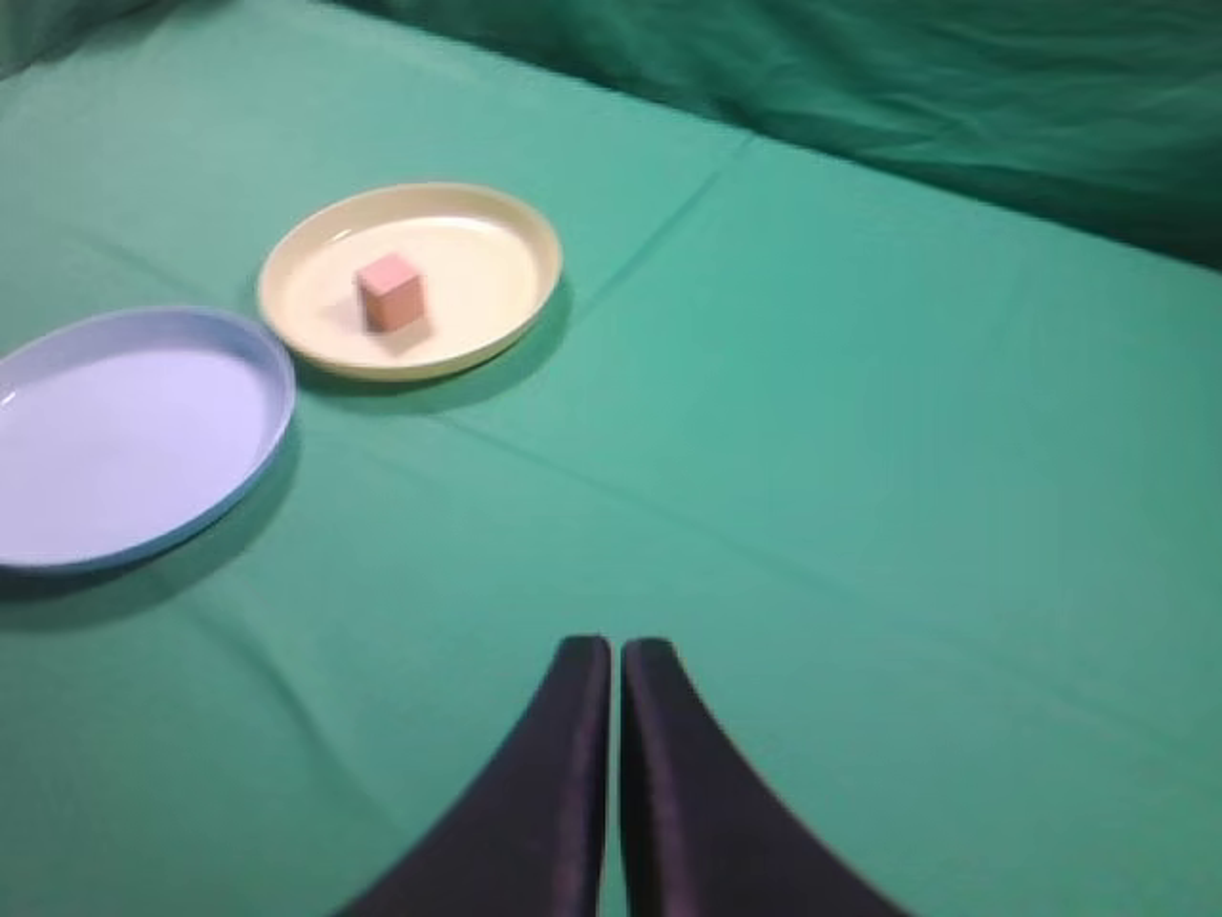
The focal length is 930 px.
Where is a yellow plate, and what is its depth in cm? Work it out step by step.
Pixel: (485, 253)
Opposite edges: (260, 281), (556, 281)
Apparent size = 556 - 260 = 296 px
Physical size ≈ 19.0 cm
Depth = focal length × physical size / apparent size = 930 × 19.0 / 296 = 59.7 cm
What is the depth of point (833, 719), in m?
0.41
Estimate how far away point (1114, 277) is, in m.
0.61
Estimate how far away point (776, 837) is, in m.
0.07
